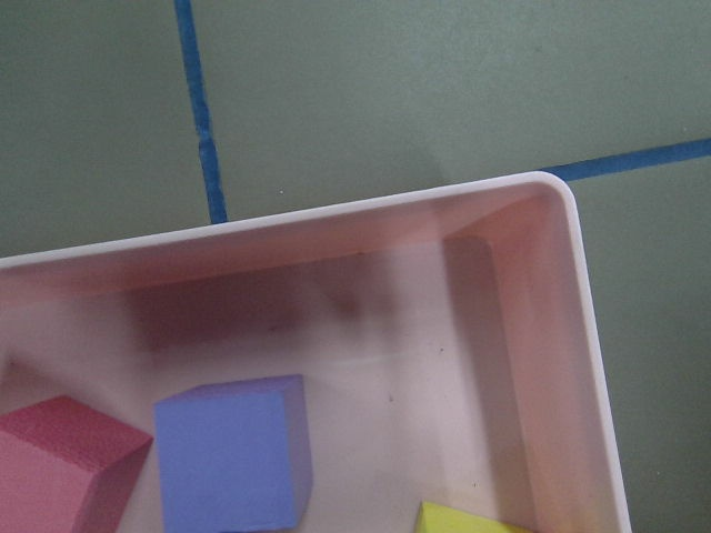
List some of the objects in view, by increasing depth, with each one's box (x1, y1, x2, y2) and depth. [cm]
1. blue block: [154, 375, 312, 533], 23.5 cm
2. red block: [0, 396, 152, 533], 24.0 cm
3. pink plastic bin: [0, 172, 631, 533], 29.3 cm

